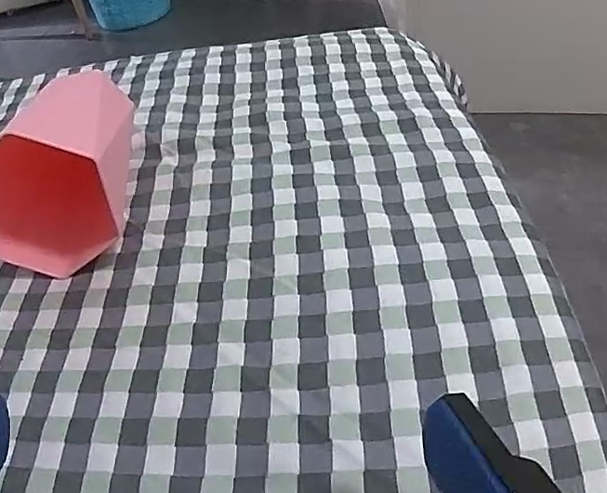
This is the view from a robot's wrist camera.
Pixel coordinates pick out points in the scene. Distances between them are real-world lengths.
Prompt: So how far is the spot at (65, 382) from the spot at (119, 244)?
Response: 2.8 inches

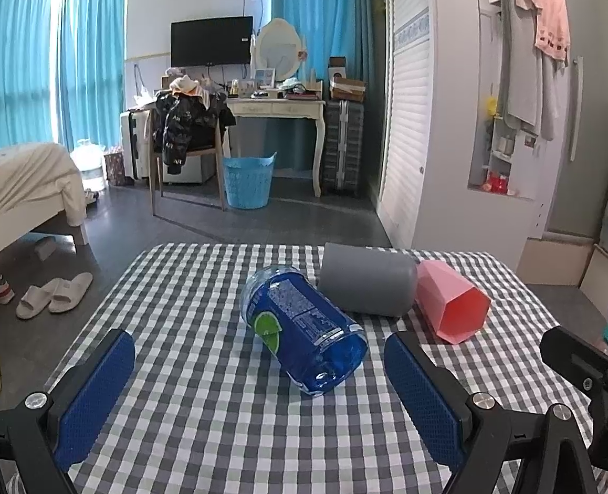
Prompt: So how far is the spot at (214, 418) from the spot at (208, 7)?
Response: 117.7 inches

